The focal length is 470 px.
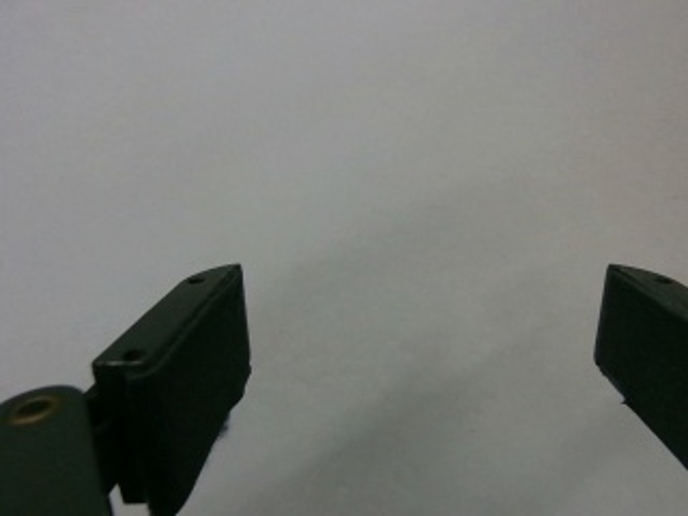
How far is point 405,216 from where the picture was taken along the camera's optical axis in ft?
0.58

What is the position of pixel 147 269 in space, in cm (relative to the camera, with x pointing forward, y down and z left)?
(18.0, 0.4, 7.2)

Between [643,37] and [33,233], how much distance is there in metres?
0.29

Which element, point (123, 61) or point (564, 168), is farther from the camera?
point (123, 61)

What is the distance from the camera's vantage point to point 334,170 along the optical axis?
0.19 m

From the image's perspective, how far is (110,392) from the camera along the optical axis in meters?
0.07

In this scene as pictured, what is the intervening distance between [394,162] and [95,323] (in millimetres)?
126

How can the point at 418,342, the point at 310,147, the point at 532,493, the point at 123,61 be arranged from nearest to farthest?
the point at 532,493, the point at 418,342, the point at 310,147, the point at 123,61

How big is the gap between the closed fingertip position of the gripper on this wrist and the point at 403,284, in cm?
4.9

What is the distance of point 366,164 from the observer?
0.19 meters

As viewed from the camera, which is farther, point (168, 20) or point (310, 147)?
point (168, 20)

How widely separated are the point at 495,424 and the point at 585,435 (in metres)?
0.03

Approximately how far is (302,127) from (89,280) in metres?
0.10

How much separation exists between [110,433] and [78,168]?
7.11 inches

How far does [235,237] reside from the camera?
0.18 meters

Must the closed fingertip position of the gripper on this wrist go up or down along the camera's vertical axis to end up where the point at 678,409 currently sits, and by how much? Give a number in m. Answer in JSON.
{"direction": "down", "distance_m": 0.018}

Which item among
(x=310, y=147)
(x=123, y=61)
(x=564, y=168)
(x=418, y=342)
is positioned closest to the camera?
(x=418, y=342)

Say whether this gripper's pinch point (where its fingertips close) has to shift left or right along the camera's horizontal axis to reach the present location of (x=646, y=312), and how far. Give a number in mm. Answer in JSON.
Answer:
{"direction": "right", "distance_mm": 35}

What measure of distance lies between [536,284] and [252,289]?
9.9 cm

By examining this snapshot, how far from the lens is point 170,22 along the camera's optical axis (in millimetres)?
276

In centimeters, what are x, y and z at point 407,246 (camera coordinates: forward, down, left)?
(16.9, -0.4, -2.3)

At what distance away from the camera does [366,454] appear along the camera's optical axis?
0.439 feet

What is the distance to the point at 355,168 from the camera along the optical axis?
19.3 cm

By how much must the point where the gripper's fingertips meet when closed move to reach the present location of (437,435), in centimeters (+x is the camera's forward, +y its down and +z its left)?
(2.1, 4.4, -0.7)

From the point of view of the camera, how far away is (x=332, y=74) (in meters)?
0.23

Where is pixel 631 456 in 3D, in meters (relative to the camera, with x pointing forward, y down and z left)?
(0.122, 0.055, -0.080)

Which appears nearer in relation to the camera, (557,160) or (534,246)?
(534,246)
